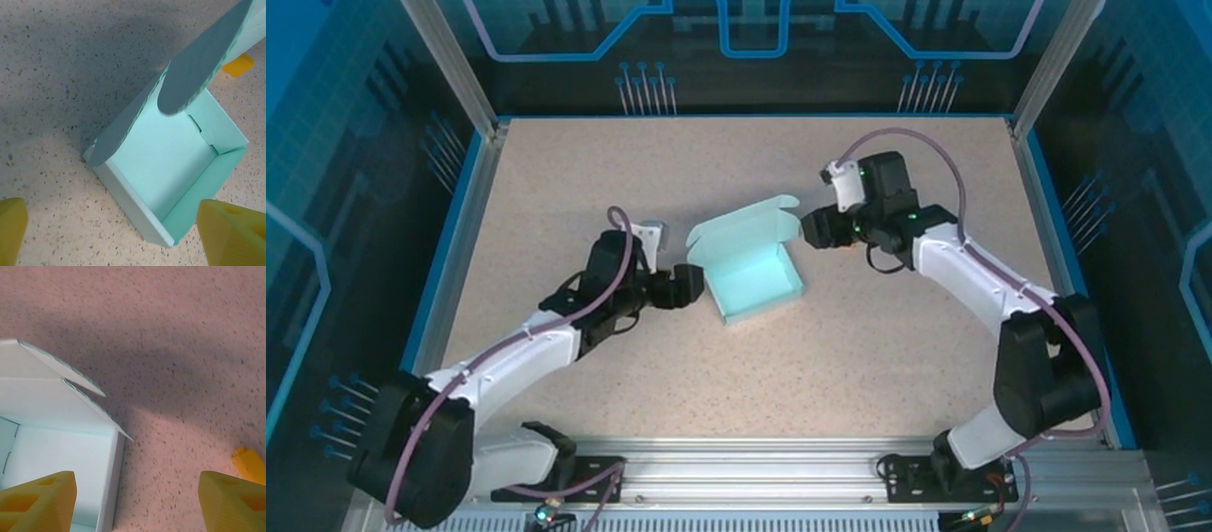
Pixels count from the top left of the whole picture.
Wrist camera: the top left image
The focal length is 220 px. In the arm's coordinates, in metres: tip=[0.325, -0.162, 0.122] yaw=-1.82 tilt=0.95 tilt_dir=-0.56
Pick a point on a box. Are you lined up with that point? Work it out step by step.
Box: pixel (165, 163)
Spot straight below the gripper: (60, 217)
Error right in the picture ≈ 0.110 m
Error up in the picture ≈ 0.057 m
Picture right, in the arm's axes = (cos(yaw), sin(yaw)) = (cos(-1.82), sin(-1.82)) = (-0.247, -0.969)
Picture up, in the arm's axes = (-sin(yaw), cos(yaw)) = (0.969, -0.247)
Move = error right × picture right + error up × picture up = 0.110 × (-0.247, -0.969) + 0.057 × (0.969, -0.247) = (0.028, -0.121) m
New position = tip + move = (0.325, -0.162) + (0.028, -0.121) = (0.353, -0.283) m
Length of the move = √(0.028² + (-0.121)²) = 0.124 m
Lined up (within 0.02 m)? 0.124 ≥ 0.02, so no
